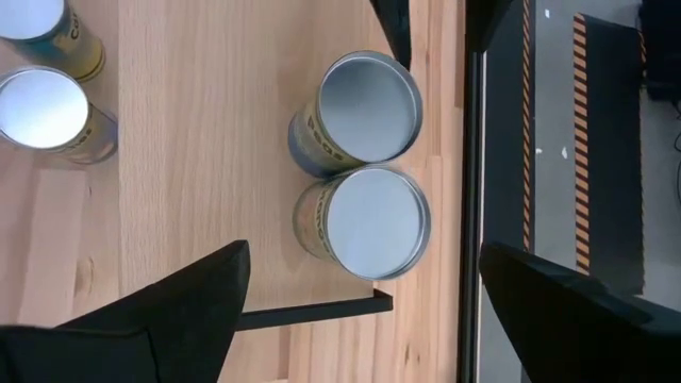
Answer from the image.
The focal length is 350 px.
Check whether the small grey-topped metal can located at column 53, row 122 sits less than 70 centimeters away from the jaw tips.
yep
